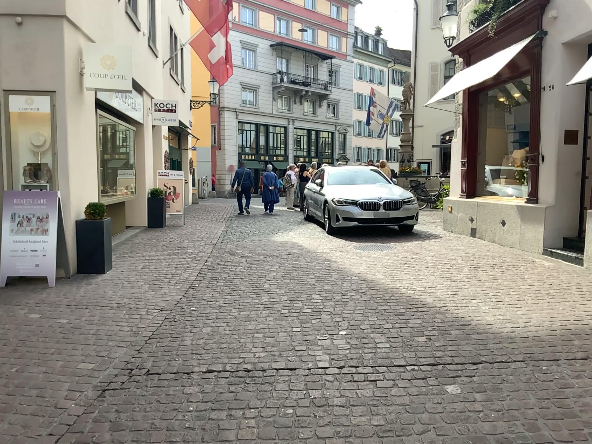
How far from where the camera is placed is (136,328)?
4.32 metres

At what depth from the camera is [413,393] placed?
9.48 feet

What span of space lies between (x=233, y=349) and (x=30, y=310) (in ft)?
7.57

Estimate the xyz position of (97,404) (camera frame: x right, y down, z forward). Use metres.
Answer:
(-1.15, 1.08, 2.93)

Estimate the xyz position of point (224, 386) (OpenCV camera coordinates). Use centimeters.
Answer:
(-42, 104, 312)

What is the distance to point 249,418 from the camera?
269 centimetres

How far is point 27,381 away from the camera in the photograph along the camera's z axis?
3.21 meters

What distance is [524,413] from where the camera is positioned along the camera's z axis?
2594mm

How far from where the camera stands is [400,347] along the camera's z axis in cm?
362

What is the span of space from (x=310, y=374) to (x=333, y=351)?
42 centimetres

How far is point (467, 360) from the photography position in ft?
10.8

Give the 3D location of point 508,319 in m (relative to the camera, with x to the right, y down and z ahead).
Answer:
(1.80, 0.80, 4.08)

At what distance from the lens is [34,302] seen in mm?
4984

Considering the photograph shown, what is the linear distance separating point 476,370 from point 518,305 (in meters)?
1.57

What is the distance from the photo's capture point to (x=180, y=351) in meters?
3.75
